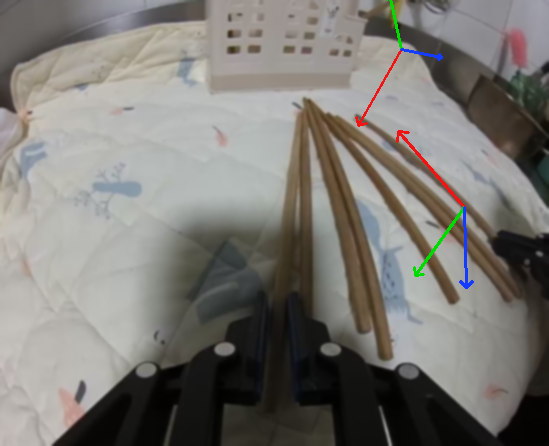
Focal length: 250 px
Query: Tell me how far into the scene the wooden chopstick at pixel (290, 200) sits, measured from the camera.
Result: about 16.8 centimeters
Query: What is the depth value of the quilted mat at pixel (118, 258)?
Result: about 13.0 centimeters
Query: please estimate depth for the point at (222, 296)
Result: about 12.5 centimeters
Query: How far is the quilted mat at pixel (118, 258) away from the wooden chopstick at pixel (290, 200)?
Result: about 11.6 centimeters
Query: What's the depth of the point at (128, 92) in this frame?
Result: about 25.3 centimeters
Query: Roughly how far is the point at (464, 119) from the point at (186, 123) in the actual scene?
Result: about 44.9 centimeters
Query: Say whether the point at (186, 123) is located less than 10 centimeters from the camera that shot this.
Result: no
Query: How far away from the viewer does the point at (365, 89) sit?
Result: about 31.6 centimeters
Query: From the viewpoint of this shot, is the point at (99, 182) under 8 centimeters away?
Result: no
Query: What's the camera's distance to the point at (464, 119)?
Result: about 33.4 centimeters
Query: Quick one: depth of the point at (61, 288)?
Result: about 11.2 centimeters
